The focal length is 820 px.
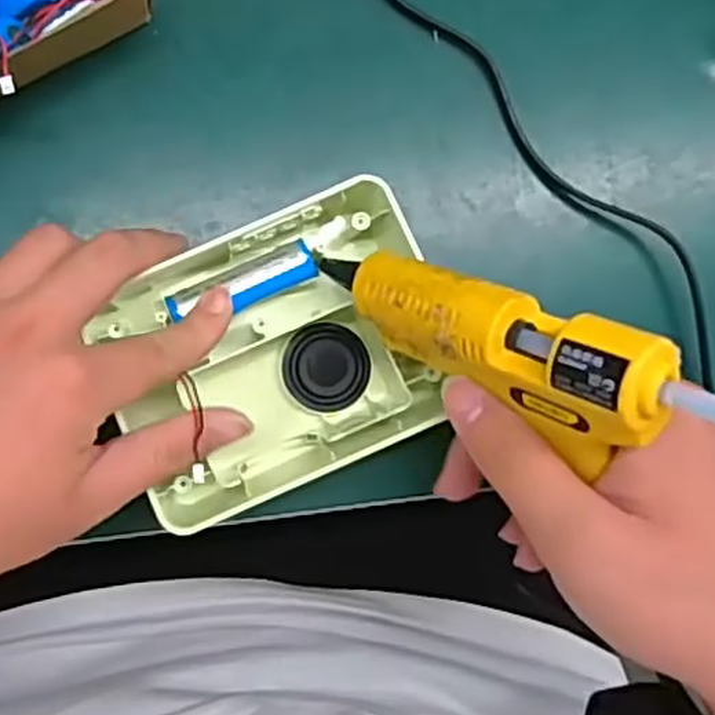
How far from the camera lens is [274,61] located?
382 mm

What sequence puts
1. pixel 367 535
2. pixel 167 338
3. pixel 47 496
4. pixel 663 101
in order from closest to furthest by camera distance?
pixel 47 496
pixel 167 338
pixel 663 101
pixel 367 535

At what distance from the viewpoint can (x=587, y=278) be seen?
0.413 m

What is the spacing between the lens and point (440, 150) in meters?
0.398

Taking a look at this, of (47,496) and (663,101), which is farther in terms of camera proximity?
(663,101)

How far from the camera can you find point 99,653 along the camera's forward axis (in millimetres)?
449

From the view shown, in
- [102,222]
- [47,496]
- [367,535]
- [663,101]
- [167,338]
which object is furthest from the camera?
[367,535]

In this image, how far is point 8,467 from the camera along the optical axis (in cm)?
26.5

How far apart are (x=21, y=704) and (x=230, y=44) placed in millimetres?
360

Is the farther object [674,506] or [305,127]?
[305,127]

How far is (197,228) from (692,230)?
0.230m

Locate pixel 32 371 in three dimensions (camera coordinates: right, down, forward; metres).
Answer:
(-0.111, 0.005, 0.268)

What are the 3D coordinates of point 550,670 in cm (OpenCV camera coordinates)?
(8.8, 14.9, 45.4)

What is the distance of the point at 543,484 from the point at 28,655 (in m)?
0.315

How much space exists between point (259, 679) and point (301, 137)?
0.269 meters

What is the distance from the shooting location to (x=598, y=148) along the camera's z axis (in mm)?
412

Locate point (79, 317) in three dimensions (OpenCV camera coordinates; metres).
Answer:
(-0.101, -0.014, 0.286)

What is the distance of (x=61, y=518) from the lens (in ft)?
0.953

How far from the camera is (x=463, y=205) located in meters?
0.400

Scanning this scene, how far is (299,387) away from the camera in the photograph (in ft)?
1.235

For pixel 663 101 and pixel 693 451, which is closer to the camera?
pixel 693 451

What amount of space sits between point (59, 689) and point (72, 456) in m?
0.218

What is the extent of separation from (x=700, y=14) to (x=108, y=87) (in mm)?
290
